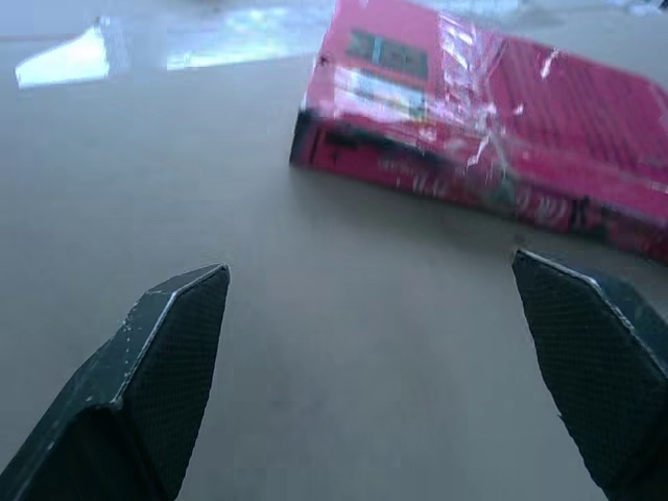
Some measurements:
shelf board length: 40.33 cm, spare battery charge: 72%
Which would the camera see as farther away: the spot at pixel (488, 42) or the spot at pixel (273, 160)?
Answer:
The spot at pixel (488, 42).
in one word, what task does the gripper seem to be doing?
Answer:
grasping
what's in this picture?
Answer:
a shiny pinkish-red, box-shaped item lies on a plain grey surface, with two dark gripper fingers in the foreground.
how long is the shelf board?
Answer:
the shelf board is 40.33 cm long.
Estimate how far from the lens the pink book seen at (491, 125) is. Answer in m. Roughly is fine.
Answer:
0.21 m.
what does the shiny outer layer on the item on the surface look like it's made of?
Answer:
clear plastic
